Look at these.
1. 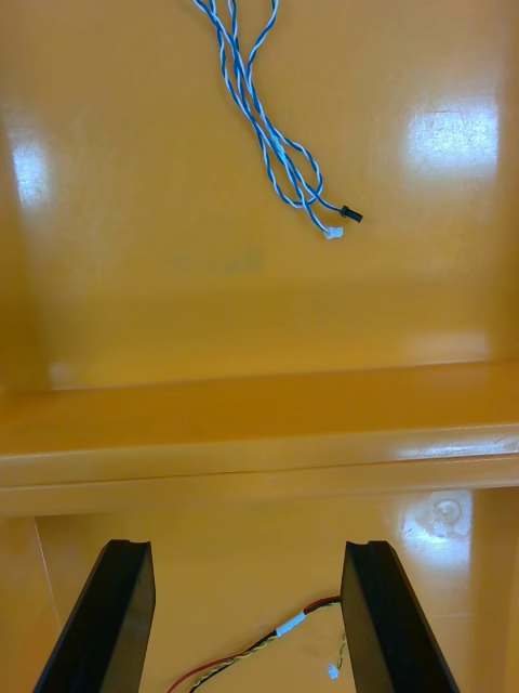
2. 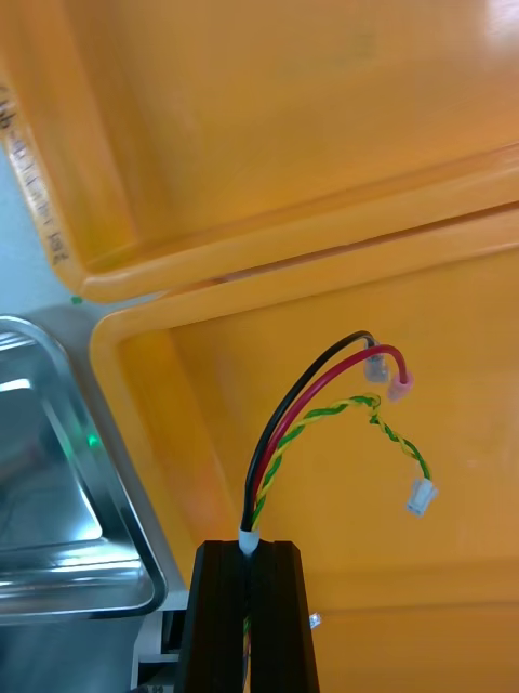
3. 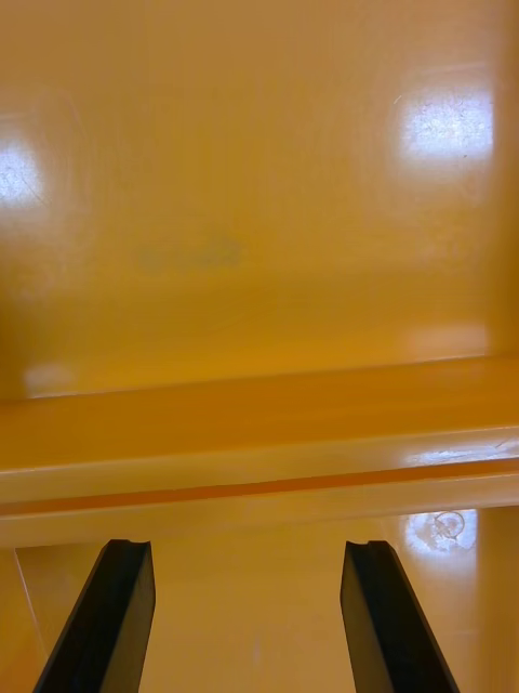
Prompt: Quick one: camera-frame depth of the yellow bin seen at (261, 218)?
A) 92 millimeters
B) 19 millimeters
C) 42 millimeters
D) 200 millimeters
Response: D)

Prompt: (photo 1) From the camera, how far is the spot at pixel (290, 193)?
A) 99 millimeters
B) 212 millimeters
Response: B)

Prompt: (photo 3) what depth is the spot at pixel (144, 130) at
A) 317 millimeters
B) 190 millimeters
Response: B)

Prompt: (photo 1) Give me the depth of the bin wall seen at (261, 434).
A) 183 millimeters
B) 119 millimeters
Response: A)

